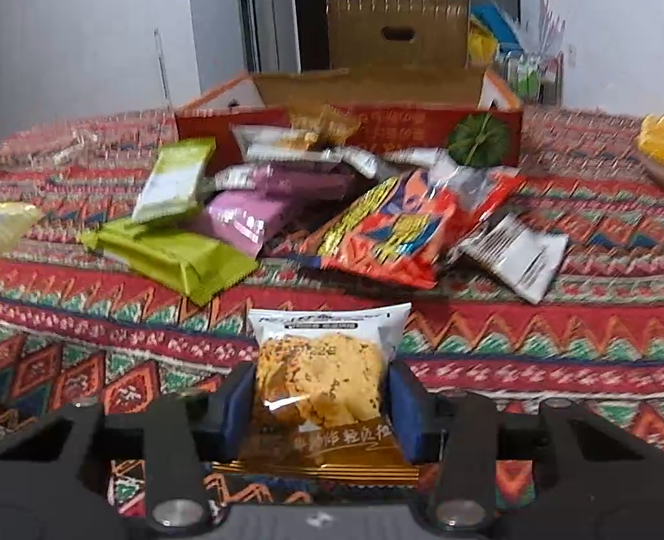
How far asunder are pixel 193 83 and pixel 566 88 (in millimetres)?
2101

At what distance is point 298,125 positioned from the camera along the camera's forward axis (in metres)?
0.38

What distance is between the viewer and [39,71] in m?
2.77

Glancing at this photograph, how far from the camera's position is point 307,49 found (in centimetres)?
447.7

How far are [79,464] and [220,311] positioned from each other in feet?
0.69

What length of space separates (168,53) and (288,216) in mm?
2766

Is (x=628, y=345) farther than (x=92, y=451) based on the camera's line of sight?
Yes

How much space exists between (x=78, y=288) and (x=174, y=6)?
2762 mm

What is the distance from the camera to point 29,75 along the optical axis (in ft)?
9.18

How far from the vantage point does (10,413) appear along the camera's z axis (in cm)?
20.2

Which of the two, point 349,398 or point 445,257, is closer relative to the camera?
point 349,398

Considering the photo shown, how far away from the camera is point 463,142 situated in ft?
1.30

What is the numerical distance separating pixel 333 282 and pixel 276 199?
3.79 inches

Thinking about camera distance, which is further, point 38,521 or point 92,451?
point 92,451

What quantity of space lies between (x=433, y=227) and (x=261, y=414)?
0.595 feet

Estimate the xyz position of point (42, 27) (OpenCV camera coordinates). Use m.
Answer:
(-2.010, -1.677, 2.582)

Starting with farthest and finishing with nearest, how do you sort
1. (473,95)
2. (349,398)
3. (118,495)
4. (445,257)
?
(473,95), (445,257), (118,495), (349,398)

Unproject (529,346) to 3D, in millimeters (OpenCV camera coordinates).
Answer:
(100, 39, 228)

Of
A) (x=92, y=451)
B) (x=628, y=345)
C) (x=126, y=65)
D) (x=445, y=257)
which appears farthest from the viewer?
(x=126, y=65)

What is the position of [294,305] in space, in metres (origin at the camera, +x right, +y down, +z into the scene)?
(-0.022, 0.021, 0.274)

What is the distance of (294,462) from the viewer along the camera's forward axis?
0.12 meters

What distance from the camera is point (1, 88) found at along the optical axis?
288.4 cm

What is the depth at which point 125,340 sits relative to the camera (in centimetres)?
25.1
